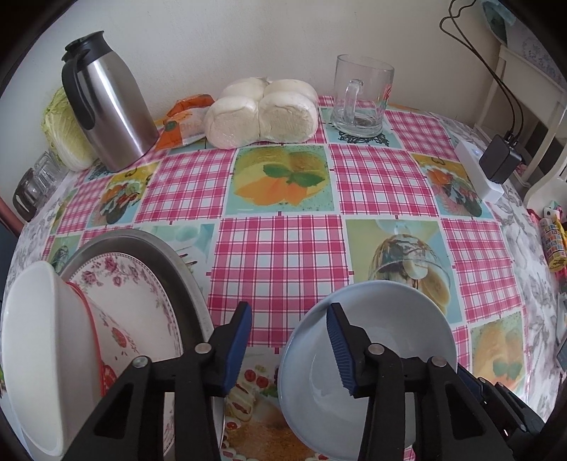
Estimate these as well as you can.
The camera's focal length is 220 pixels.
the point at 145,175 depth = 0.267 m
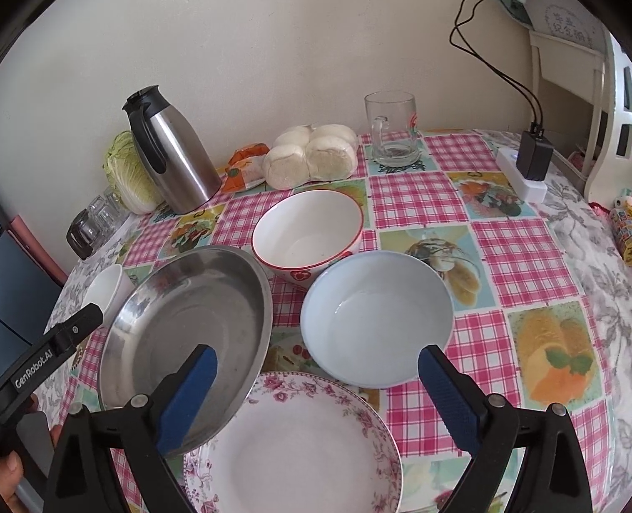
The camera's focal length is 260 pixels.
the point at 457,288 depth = 0.229 m
